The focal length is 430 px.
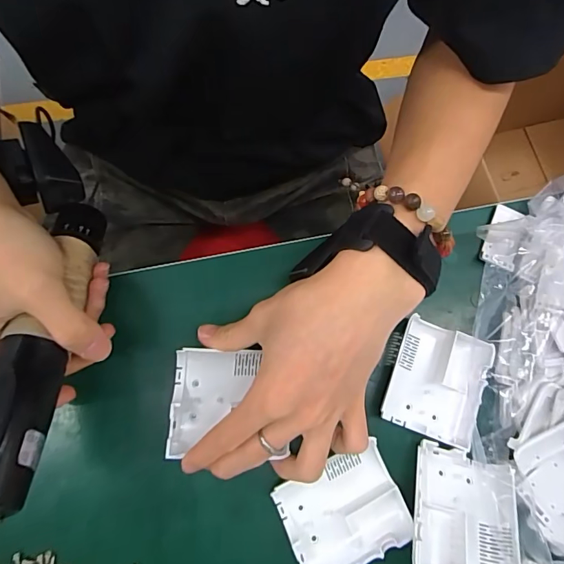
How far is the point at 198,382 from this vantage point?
307 millimetres

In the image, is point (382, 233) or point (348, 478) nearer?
point (382, 233)

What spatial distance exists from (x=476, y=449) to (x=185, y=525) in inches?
7.99

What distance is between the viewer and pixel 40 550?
0.973ft

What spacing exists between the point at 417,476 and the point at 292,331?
0.149 meters

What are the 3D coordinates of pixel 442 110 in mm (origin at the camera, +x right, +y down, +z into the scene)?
(102, -109, 261)

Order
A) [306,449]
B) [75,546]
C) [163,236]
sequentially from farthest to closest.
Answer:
[163,236]
[75,546]
[306,449]

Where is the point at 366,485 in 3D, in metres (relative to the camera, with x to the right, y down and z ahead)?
(0.060, 0.142, 0.310)

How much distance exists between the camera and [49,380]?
0.253m

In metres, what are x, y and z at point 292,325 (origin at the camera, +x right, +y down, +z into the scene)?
(0.006, 0.024, 0.239)

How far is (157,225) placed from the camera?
516 millimetres

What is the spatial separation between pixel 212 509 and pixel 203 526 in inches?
0.45

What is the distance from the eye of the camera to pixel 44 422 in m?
0.244

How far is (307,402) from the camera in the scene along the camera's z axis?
0.784 ft

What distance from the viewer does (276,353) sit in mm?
242

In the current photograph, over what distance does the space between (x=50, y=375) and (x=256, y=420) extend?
0.389ft

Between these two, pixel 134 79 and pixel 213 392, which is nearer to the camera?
pixel 134 79

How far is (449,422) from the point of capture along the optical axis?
12.46 inches

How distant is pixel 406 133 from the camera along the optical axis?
278 millimetres

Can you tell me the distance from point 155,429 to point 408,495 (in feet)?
0.588

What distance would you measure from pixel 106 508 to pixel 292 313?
0.189m

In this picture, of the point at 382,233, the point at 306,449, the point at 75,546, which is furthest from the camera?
the point at 75,546

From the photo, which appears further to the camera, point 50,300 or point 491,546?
point 491,546
